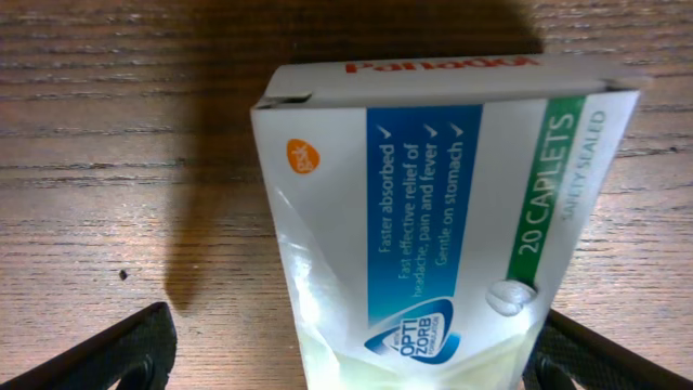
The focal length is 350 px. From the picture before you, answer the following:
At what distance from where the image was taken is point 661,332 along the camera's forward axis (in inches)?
4.56

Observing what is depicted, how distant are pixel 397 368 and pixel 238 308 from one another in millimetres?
53

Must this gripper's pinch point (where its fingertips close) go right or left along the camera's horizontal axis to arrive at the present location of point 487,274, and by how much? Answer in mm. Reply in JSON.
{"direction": "right", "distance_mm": 24}

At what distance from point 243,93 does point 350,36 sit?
0.076 ft

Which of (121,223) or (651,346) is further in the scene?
(651,346)

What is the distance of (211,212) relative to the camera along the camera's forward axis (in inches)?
3.26

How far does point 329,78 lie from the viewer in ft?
0.17

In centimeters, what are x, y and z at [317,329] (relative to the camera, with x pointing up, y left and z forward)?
(-2.4, 0.6, 6.4)

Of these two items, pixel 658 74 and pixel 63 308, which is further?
pixel 63 308

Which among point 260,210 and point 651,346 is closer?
point 260,210

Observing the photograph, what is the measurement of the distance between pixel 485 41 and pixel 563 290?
7.8 cm

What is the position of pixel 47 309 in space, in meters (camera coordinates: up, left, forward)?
(-0.032, 0.085, 0.099)

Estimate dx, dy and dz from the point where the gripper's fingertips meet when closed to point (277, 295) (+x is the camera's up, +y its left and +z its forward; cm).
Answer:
(0.6, 1.9, 0.4)

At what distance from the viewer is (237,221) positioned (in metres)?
0.09

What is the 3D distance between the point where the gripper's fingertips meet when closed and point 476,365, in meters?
0.04

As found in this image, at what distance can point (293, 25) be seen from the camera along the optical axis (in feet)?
0.20

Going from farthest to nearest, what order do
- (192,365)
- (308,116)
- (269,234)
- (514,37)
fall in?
(192,365)
(269,234)
(514,37)
(308,116)

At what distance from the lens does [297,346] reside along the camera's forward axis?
0.367ft

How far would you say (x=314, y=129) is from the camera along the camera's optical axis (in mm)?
45

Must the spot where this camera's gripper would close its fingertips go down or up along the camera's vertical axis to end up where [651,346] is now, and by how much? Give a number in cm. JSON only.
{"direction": "down", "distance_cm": 1.8}

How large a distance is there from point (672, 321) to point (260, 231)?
0.13m

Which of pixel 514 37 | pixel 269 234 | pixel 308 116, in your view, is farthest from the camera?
pixel 269 234

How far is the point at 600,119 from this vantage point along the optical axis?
0.05m

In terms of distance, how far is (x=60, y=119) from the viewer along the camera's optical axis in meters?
0.07

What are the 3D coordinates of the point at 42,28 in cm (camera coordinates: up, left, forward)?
(2.9, 5.4, 6.1)
